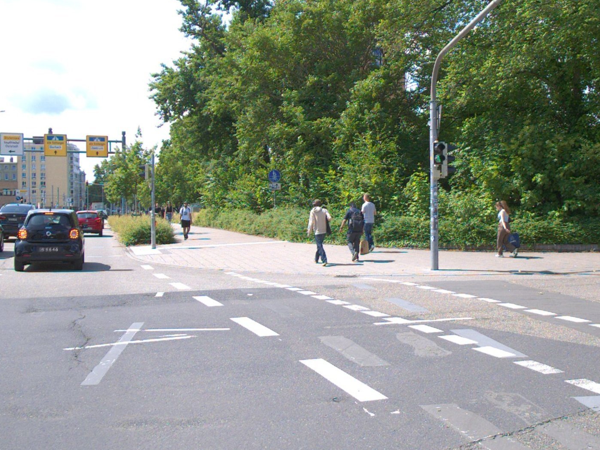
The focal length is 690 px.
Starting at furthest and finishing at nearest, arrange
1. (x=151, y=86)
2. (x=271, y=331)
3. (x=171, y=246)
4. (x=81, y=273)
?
(x=151, y=86) > (x=171, y=246) > (x=81, y=273) > (x=271, y=331)

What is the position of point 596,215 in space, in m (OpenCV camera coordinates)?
(9.76, -0.29, 22.49)

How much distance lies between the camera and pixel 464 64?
2570 centimetres

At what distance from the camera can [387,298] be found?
1147cm

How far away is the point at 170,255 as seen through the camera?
23.4 meters

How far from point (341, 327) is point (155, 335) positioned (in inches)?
88.8

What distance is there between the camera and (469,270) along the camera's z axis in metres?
17.4

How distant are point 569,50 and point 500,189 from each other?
5757 mm

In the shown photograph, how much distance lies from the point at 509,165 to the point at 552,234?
140 inches

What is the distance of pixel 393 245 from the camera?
944 inches

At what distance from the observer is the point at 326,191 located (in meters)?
29.1

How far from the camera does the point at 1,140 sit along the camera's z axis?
56.7 metres

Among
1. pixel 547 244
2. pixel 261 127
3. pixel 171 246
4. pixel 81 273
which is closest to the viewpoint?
pixel 81 273

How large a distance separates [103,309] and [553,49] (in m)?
16.7

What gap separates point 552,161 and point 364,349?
17661mm

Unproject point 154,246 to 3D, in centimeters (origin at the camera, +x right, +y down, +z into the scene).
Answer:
(-562, 80, 2717)

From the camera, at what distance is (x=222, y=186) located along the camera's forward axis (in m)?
48.7

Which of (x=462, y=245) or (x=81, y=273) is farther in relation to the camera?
(x=462, y=245)

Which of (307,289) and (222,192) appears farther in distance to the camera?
(222,192)

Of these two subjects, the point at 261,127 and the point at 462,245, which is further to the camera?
the point at 261,127

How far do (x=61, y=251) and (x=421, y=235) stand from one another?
11.7 meters

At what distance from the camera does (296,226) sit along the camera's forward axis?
27768 mm

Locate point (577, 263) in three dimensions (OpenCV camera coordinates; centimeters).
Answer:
(760, 99, 1874)
